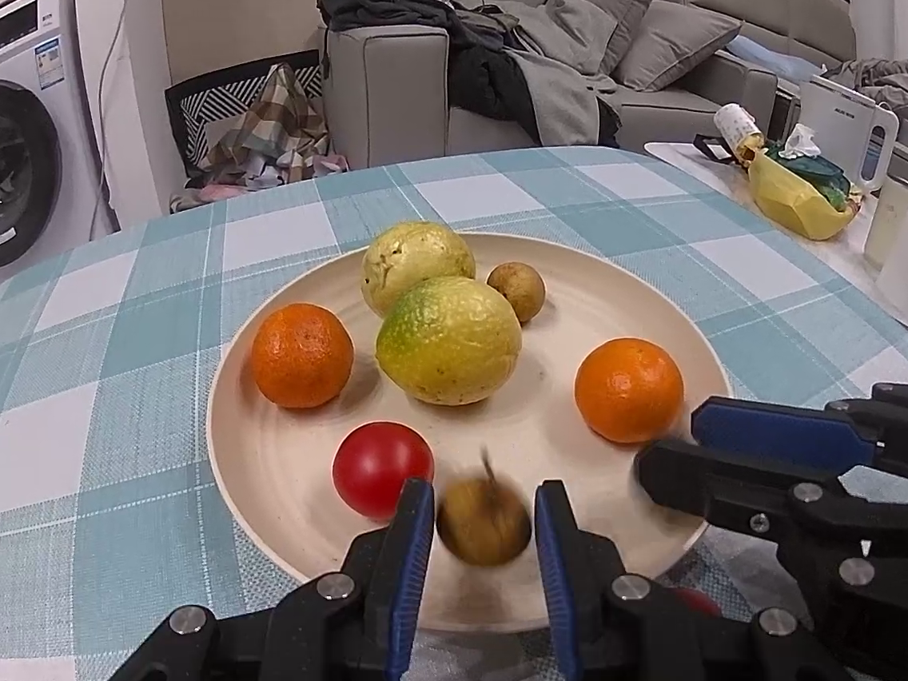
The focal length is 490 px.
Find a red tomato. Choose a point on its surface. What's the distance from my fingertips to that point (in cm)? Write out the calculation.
Where the fingertips would meet: pixel (483, 497), depth ≈ 13.1 cm
Red tomato: pixel (379, 457), depth ≈ 15.6 cm
Ahead = object depth - fingertip depth = 15.6 - 13.1 = 2.5 cm
Right of the fingertips ≈ -3.4 cm
Down from the fingertips ≈ -0.6 cm
Straight-line distance = sqrt(ahead^2 + right^2 + down^2) = sqrt(2.5^2 + (-3.4)^2 + (-0.6)^2) = 4.3 cm
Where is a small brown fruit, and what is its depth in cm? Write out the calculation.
Position in the image: (517, 280)
Edges: (501, 264), (539, 310)
Size in pixels = sqrt((539 - 501)^2 + (310 - 264)^2) = 60 px
Real size ≈ 3.1 cm
Depth = focal length * real size / size in pixels = 490 * 3.1 / 60 = 25.3 cm
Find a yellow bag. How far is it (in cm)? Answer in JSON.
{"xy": [778, 190], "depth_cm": 62.1}
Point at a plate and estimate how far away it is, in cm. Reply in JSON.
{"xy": [272, 457], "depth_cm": 18.9}
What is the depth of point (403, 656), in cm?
7.3
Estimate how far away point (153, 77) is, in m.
1.059
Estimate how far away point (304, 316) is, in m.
0.199
